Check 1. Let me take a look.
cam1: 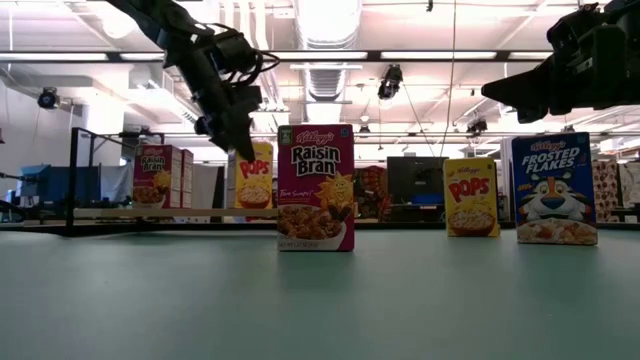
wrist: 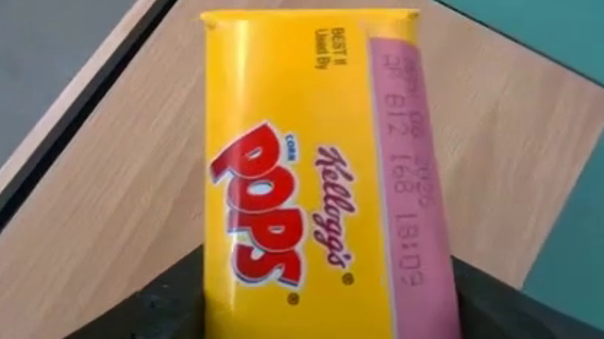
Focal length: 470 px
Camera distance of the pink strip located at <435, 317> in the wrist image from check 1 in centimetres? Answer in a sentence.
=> That's 7.3 cm.
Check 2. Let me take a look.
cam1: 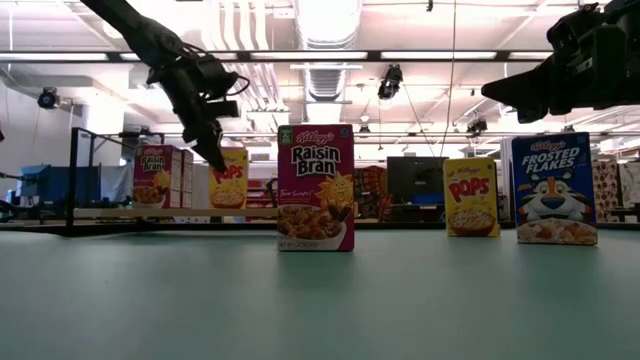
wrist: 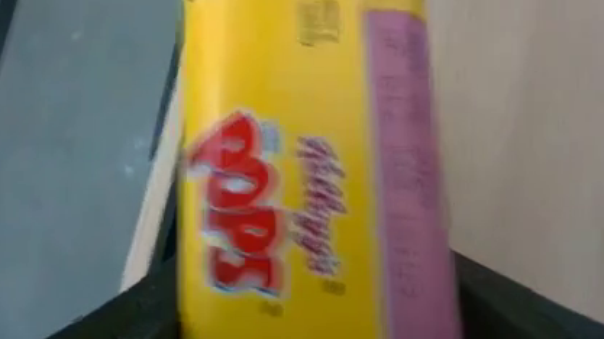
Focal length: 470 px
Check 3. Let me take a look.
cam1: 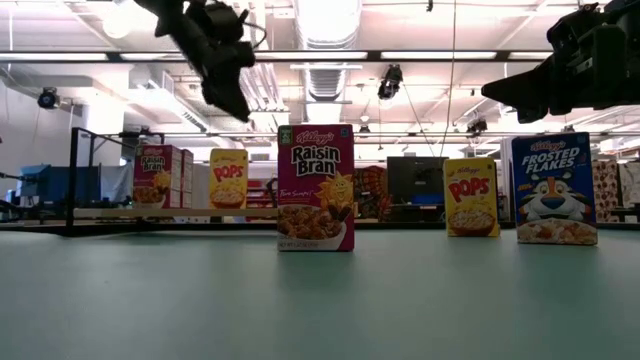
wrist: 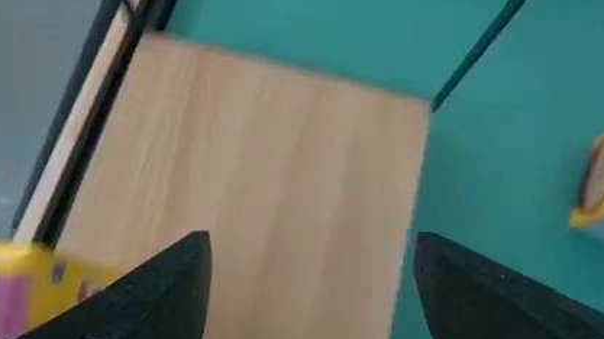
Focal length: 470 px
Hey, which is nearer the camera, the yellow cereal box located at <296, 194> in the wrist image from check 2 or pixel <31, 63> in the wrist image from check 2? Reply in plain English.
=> The yellow cereal box located at <296, 194> in the wrist image from check 2, by the look of it.
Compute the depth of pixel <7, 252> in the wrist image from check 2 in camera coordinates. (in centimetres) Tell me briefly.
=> Approximately 131.8 cm.
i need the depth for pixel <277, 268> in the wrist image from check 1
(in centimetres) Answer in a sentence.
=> That's 7.3 cm.
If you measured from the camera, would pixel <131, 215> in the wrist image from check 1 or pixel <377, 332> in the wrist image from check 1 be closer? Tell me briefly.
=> Going with pixel <377, 332> in the wrist image from check 1.
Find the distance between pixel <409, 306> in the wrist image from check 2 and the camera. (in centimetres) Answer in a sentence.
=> The depth is 6.9 cm.
